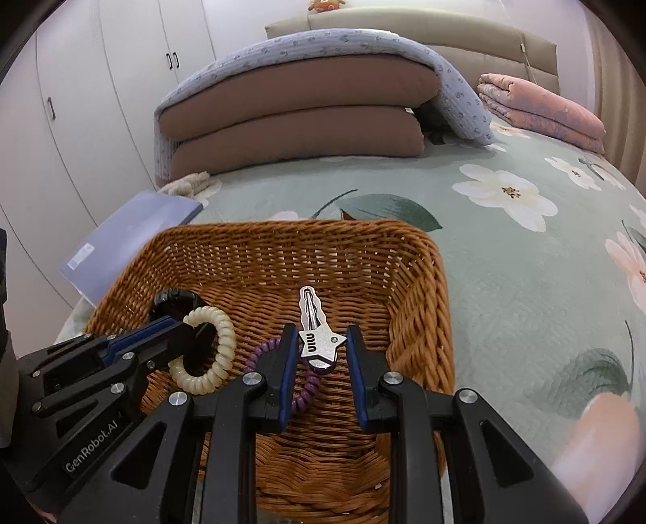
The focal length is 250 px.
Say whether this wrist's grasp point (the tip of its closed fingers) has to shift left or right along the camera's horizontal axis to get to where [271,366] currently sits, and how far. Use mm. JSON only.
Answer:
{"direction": "left", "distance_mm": 20}

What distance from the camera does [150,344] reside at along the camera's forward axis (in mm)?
106

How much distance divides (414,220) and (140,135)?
1.358 metres

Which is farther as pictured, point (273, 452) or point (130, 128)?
point (130, 128)

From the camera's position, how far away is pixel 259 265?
8.47 inches

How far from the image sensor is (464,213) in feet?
0.894

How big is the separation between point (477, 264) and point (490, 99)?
117.1 cm

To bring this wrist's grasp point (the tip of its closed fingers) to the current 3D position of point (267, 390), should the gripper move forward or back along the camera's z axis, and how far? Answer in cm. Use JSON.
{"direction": "back", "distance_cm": 5.2}

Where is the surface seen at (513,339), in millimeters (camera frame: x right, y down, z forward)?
(155, 57, 150)

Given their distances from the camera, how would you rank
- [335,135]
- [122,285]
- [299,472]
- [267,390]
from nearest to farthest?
[267,390] < [299,472] < [122,285] < [335,135]

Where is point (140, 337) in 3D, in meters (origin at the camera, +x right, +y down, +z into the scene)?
(-0.106, 0.040, 0.112)

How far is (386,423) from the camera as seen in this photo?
0.214 ft

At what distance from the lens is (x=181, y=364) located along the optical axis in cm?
13.1

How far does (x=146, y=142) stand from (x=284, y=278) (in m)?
1.322

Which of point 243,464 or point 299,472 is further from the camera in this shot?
point 299,472

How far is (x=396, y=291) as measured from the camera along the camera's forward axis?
17.7 centimetres

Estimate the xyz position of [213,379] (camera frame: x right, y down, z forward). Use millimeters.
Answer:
(-63, 65, 124)

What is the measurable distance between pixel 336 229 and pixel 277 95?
37.4 cm

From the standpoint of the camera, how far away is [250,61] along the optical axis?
340 mm

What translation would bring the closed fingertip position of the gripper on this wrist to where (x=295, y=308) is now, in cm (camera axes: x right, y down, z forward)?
(-2.2, -0.3, 7.0)

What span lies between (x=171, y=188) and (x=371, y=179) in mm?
376

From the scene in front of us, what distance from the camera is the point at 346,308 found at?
19.0 centimetres

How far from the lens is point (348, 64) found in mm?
336

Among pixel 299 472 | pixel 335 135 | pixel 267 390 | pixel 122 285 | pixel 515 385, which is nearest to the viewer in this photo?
pixel 267 390

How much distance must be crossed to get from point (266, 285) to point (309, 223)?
0.230 ft

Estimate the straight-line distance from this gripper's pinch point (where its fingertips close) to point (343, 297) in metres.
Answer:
0.072

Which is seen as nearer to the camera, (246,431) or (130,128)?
(246,431)
